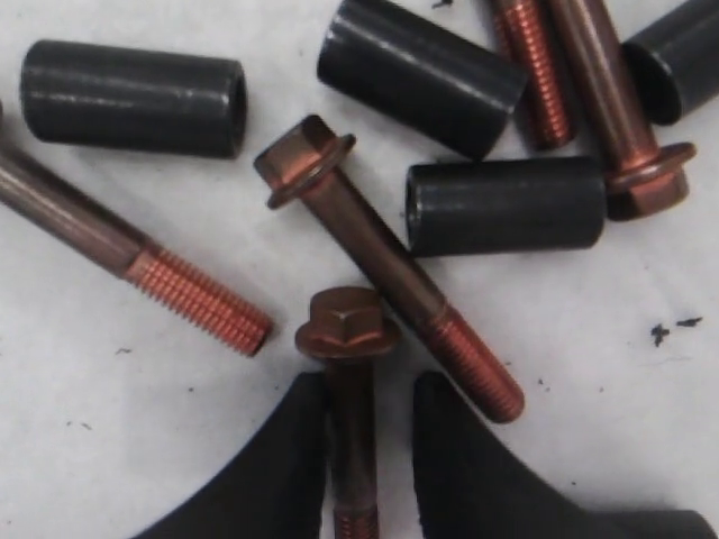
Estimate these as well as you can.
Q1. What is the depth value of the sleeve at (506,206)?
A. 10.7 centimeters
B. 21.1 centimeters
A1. A. 10.7 centimeters

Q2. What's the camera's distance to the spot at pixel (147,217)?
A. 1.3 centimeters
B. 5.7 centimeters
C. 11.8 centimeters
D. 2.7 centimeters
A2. C. 11.8 centimeters

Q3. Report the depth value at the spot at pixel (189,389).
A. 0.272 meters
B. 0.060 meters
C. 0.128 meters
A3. C. 0.128 meters

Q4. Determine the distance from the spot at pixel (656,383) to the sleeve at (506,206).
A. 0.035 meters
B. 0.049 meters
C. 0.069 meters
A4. C. 0.069 meters

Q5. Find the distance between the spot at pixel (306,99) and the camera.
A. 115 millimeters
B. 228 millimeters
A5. A. 115 millimeters

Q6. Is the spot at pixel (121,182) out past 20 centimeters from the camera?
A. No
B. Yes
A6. A. No

